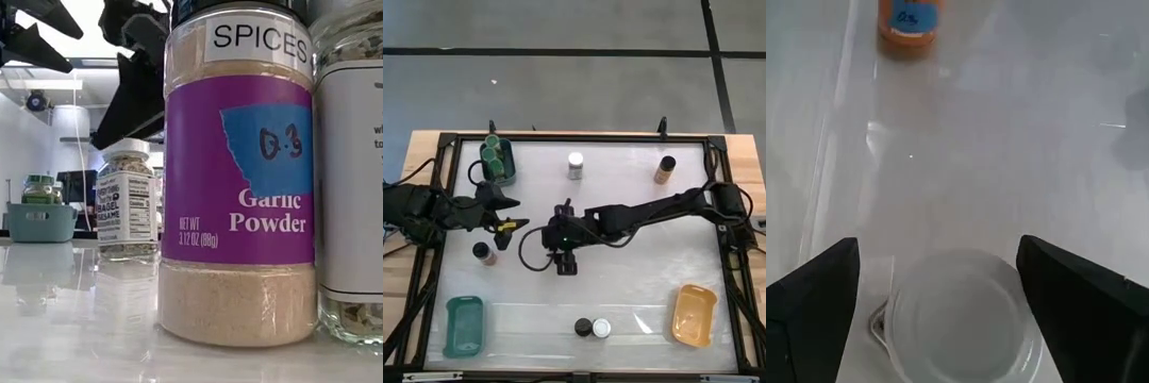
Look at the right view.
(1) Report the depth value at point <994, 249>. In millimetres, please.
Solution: Somewhere near 213 mm.
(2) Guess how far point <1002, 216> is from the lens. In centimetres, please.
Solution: I'd estimate 22.2 cm.
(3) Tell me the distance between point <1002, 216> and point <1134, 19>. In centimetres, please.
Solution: Close to 21.4 cm.
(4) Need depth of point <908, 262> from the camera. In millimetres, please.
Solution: Approximately 199 mm.
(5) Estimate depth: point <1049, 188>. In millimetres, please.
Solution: Around 235 mm.
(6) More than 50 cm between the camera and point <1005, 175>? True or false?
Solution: False
